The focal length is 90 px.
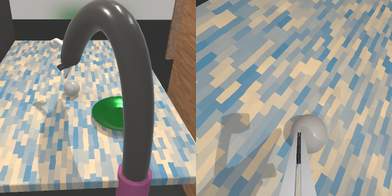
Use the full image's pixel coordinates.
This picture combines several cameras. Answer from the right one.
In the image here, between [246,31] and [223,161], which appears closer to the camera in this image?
[223,161]

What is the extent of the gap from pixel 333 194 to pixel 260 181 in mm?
145

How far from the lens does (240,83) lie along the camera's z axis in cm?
21.3

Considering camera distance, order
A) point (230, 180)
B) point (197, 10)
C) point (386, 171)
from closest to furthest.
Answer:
point (230, 180) → point (386, 171) → point (197, 10)

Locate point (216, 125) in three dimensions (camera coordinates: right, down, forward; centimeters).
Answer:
(-14.1, 5.2, 19.0)

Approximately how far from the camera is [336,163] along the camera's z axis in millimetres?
192

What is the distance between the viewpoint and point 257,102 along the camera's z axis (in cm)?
20.7

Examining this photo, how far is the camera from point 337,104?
22.4 cm

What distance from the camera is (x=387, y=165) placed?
200mm

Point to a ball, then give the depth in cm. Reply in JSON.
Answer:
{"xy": [311, 131], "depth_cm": 13.9}

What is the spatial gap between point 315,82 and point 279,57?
0.359 ft

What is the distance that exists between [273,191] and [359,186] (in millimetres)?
177

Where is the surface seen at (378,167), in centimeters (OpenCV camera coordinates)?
(19.7, 16.1, 19.8)

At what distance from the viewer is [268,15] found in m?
0.263

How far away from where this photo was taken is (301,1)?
29.2cm

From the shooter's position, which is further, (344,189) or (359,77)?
(359,77)

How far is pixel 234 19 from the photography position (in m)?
0.248

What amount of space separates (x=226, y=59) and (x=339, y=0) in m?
0.415
